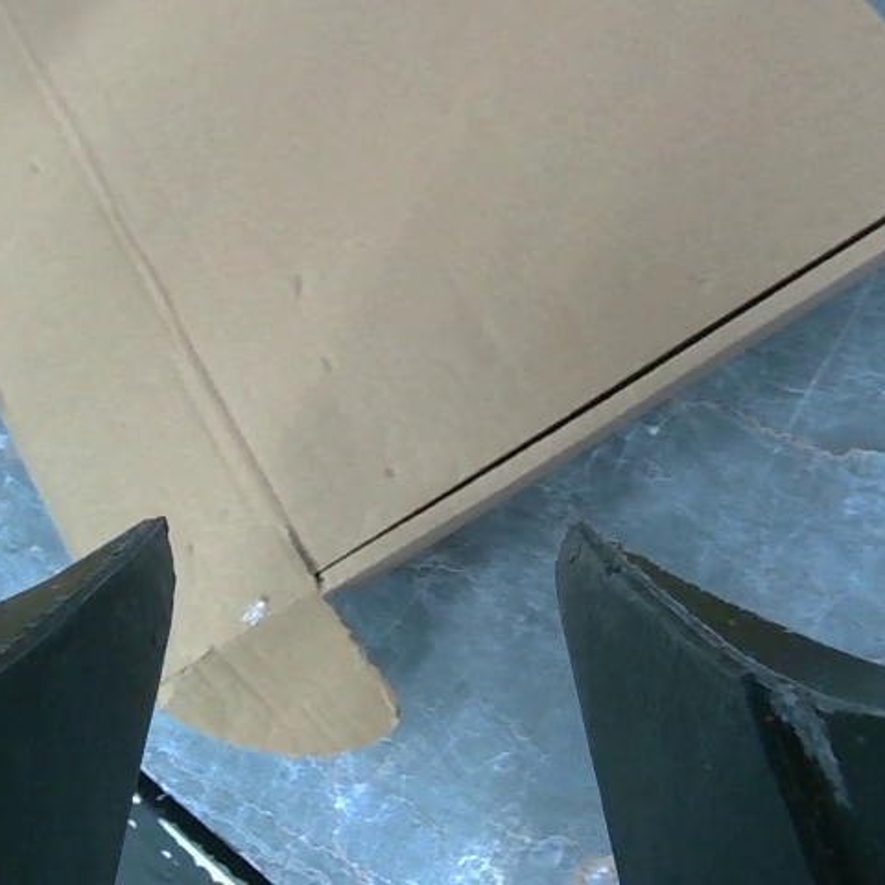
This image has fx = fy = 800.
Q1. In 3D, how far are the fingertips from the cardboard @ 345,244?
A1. 9.3 cm.

